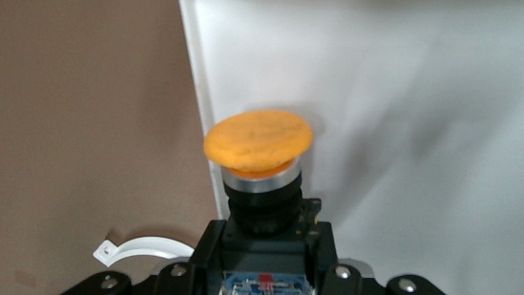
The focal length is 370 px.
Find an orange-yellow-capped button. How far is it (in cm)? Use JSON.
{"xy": [252, 141], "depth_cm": 11.2}
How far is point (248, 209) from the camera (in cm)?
11.8
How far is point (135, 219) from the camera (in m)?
0.446
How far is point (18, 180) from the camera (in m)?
0.442
